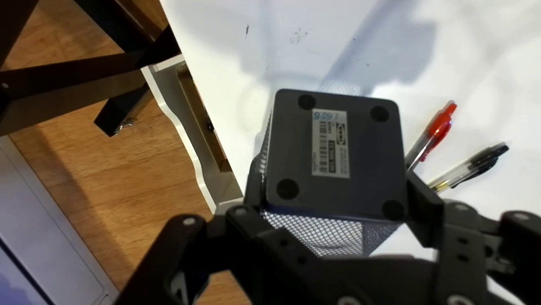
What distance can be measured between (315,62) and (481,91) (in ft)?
0.450

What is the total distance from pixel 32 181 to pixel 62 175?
14.1cm

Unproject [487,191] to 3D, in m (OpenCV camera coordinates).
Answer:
(0.199, 0.034, 0.288)

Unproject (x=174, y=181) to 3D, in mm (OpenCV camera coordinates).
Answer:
(-398, 107, 1260)

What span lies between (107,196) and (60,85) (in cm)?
91.7

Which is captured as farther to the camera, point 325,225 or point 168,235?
point 325,225

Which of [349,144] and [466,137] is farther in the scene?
[466,137]

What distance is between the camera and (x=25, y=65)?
3.760 ft

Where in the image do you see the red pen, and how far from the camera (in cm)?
[435,130], 26.5 cm

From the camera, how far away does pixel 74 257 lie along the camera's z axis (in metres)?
1.435

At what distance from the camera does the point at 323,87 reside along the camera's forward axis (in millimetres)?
275

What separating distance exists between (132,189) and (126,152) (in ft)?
0.567

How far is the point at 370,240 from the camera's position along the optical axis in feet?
0.533

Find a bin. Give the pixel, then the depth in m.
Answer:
[336, 159], 0.154 m

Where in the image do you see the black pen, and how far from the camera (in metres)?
(469,167), 0.275 metres

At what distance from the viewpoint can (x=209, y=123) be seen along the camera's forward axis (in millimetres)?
669

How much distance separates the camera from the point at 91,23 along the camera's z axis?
1.039 m

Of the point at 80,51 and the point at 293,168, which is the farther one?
the point at 80,51

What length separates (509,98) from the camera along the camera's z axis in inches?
9.98

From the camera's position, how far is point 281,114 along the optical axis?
0.165 m
